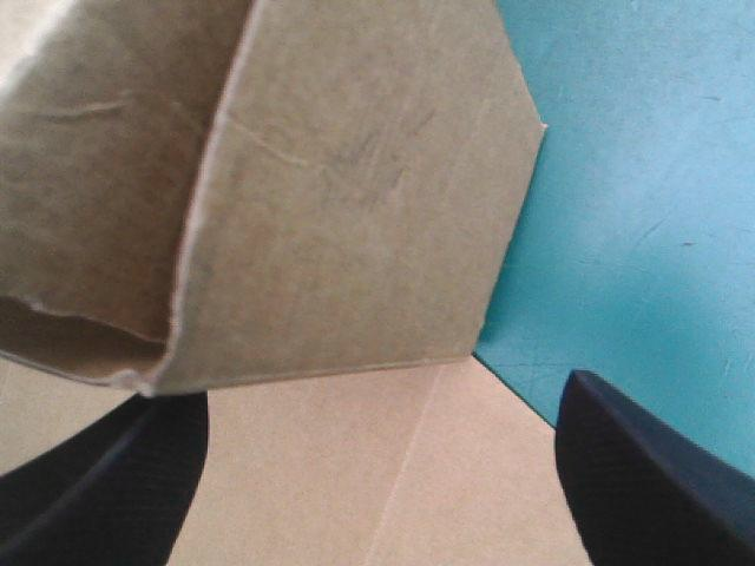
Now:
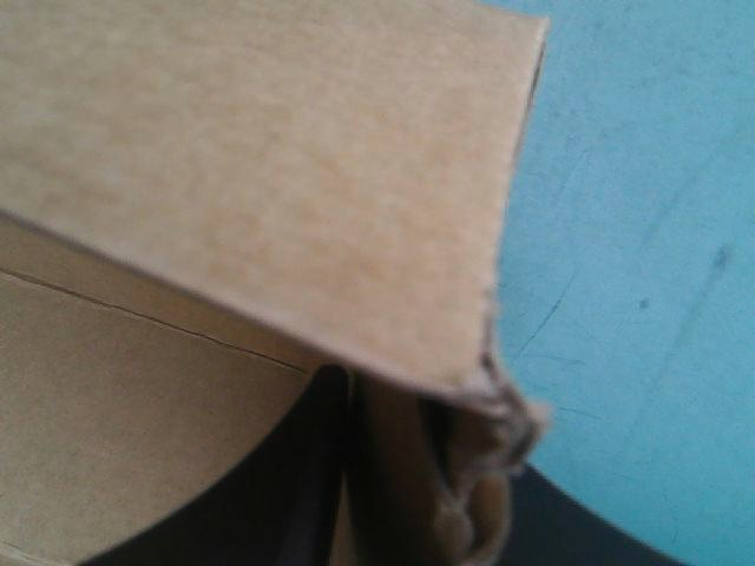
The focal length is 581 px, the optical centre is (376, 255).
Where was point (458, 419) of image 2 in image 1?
on the gripper
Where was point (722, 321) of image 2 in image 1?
out of view
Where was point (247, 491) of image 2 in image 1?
on the gripper
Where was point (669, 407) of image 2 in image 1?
out of view
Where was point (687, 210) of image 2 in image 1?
out of view
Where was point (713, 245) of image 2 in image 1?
out of view
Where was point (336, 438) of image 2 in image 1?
on the gripper
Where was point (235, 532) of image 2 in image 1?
on the gripper
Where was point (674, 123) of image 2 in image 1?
out of view
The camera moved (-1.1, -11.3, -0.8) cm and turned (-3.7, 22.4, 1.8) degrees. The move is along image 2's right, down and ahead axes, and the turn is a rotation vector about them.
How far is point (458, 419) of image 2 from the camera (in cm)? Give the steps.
Same point in image 1: it moves with the camera, so can't triangulate
Depth by eye ≈ 9.6 cm
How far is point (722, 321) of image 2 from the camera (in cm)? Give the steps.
Same point in image 1: out of view, so can't triangulate
Depth by eye ≈ 25.2 cm
